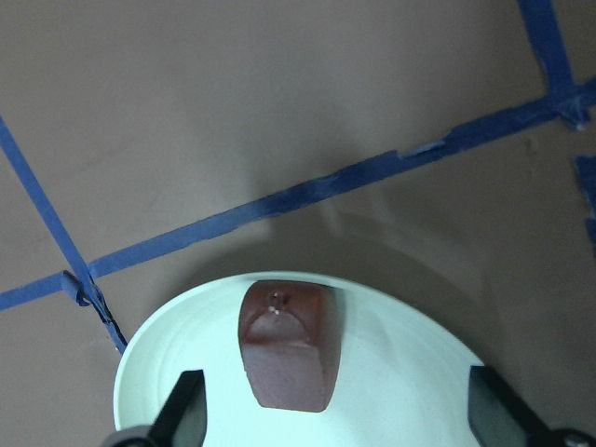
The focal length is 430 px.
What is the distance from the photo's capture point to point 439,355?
191 millimetres

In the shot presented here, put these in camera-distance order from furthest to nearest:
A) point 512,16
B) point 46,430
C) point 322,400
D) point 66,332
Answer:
point 46,430 > point 66,332 > point 322,400 > point 512,16

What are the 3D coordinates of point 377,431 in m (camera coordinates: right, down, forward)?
(0.039, 0.104, 0.218)

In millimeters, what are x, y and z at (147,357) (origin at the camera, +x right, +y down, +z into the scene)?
(-74, 64, 209)

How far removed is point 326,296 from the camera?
0.175 metres

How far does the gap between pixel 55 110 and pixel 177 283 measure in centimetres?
10.1

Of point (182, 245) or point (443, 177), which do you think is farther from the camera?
point (182, 245)

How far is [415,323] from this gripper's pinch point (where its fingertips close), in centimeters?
4.7

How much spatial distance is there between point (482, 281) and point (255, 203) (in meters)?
0.105

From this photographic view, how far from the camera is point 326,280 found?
6.98 inches

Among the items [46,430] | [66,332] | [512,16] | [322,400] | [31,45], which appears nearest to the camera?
[512,16]

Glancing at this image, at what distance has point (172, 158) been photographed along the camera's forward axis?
200mm

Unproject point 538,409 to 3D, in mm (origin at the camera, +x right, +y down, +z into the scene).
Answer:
(110, 85, 200)

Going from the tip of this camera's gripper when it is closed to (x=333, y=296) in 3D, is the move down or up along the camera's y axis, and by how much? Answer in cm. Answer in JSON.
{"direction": "up", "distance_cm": 2.6}

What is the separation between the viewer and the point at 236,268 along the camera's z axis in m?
0.211

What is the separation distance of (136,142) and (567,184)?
184mm

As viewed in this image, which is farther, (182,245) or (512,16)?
(182,245)

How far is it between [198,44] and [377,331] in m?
0.147

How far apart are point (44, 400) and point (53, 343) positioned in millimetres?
49

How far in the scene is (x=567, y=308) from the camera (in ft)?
0.596

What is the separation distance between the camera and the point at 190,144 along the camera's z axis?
7.70 inches

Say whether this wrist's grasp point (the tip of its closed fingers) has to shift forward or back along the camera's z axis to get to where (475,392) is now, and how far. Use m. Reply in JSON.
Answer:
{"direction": "back", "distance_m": 0.020}

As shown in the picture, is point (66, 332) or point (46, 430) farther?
point (46, 430)

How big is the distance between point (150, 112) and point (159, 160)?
2.2cm

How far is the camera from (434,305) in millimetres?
195

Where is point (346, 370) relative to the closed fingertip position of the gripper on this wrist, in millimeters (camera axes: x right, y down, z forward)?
(10, 13, 50)

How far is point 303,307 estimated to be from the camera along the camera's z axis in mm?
163
